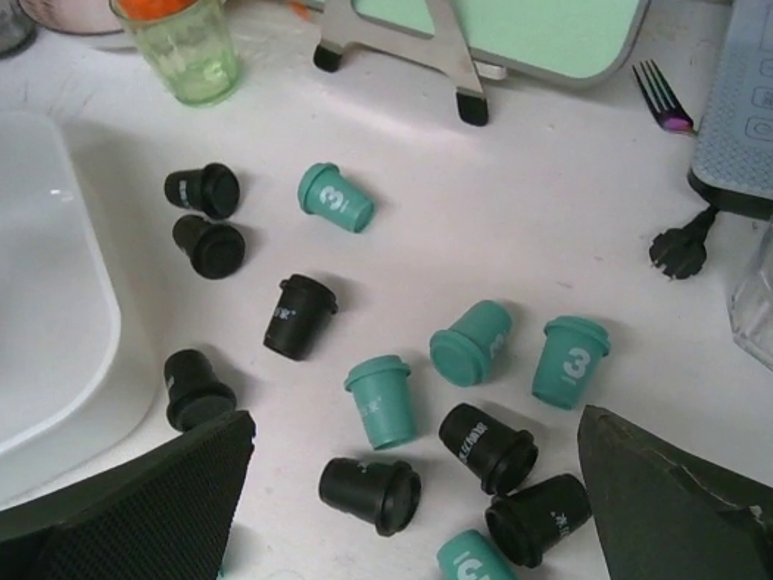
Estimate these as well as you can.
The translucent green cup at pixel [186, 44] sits 37.5 centimetres from the gripper's fingertips.
